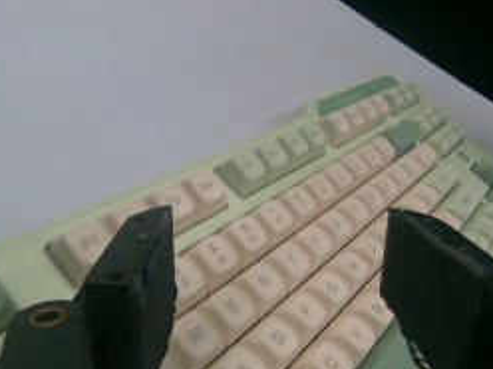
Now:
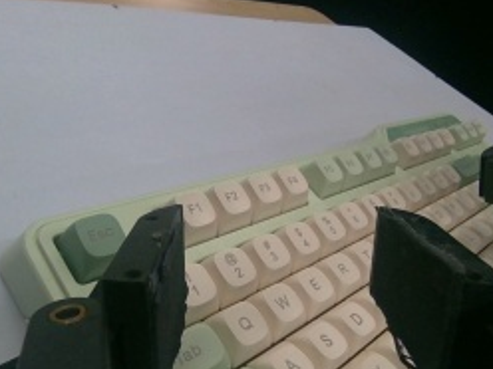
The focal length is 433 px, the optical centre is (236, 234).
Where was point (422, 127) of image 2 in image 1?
[355, 95]
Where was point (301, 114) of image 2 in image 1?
[229, 90]
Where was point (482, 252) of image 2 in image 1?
hidden
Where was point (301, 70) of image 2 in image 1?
[228, 37]
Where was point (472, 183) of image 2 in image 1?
[406, 154]
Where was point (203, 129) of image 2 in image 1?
[118, 124]
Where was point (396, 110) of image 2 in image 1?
[333, 71]
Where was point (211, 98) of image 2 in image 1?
[127, 84]
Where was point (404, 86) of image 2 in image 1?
[342, 42]
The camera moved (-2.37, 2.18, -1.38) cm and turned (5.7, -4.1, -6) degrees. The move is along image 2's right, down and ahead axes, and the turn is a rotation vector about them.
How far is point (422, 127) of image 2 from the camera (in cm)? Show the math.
In image 1: (355, 95)
Lens distortion: small
Corrected for the turn = (355, 95) rotated by (-5.7, 4.1, 6) degrees = (397, 153)
Parallax in y = 153 - 127 = 26 px
Pixels from centre = 153 - 234 = -81 px
Depth = (focal length · move down - pixels from centre · move ahead) / parallax = (433 · 2.18 - (-81) · (-1.38)) / 26 = (943.94 - 111.78) / 26 = 832.16 / 26 = 32.0 cm
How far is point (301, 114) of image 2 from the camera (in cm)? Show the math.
In image 1: (229, 90)
Lens distortion: small
Corrected for the turn = (229, 90) rotated by (-5.7, 4.1, 6) degrees = (272, 138)
Parallax in x = 272 - 301 = -29 px
Pixels from centre = 272 - 236 = 36 px
Depth = (focal length · move right - pixels from centre · move ahead) / parallax = (433 · (-2.37) - 36 · (-1.38)) / (-29) = (-1026.21 - (-49.68)) / (-29) = -976.53 / (-29) = 33.7 cm
